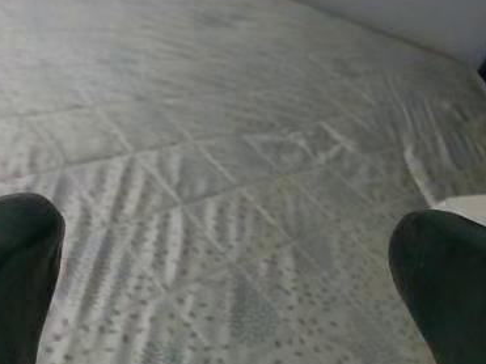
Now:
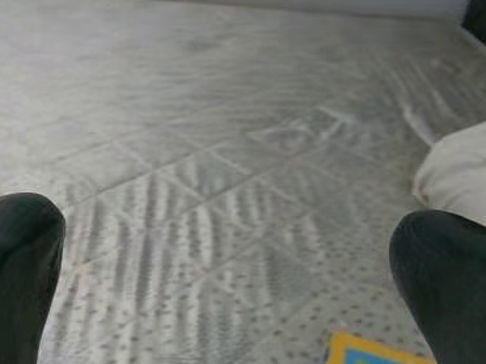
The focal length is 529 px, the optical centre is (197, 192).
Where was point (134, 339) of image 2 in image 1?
[67, 358]
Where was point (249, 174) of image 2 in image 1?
[235, 184]
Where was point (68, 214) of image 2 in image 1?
[28, 182]
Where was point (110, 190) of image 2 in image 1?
[80, 165]
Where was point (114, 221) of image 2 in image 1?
[76, 205]
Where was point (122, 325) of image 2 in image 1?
[58, 337]
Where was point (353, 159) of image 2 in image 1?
[346, 192]
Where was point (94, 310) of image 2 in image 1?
hidden
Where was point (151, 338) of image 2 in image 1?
[87, 360]
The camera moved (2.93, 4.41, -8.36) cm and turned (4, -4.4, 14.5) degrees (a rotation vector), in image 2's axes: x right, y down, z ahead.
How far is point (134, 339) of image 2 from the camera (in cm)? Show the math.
In image 1: (67, 358)
Lens distortion: small
Corrected for the turn = (67, 358) rotated by (-4, 4.4, -14.5) degrees = (157, 420)
Shift in y = 420 - 339 = 81 px
Pixels from centre = 420 - 192 = 228 px
Depth = (focal length * move down - pixels from centre * move ahead) / shift = (529 * 4.41 - 228 * (-8.36)) / 81 = (2332.89 - (-1906.08)) / 81 = 4238.97 / 81 = 52.3 cm
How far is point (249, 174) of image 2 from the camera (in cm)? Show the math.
In image 1: (235, 184)
Lens distortion: small
Corrected for the turn = (235, 184) rotated by (-4, 4.4, -14.5) degrees = (277, 206)
Shift in y = 206 - 174 = 32 px
Pixels from centre = 206 - 192 = 14 px
Depth = (focal length * move down - pixels from centre * move ahead) / shift = (529 * 4.41 - 14 * (-8.36)) / 32 = (2332.89 - (-117.04)) / 32 = 2449.93 / 32 = 76.6 cm
